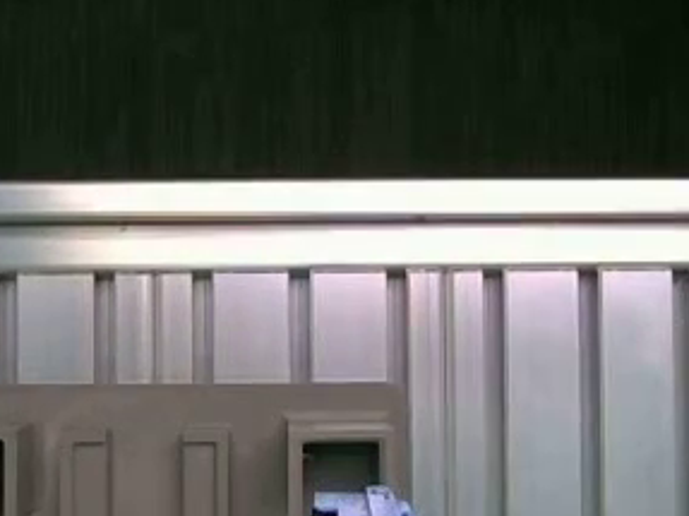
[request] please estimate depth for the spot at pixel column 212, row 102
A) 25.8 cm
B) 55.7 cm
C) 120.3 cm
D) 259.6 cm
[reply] C
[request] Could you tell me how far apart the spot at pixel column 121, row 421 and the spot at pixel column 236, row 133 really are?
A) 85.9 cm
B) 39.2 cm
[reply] A
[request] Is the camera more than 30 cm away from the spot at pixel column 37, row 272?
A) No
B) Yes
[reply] B
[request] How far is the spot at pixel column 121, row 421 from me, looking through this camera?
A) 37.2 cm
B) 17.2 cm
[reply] A
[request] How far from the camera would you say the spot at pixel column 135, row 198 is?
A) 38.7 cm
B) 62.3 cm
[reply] A
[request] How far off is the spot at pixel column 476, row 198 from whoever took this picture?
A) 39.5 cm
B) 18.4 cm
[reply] A
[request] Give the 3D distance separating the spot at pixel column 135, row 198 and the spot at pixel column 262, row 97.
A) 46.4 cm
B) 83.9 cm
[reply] B
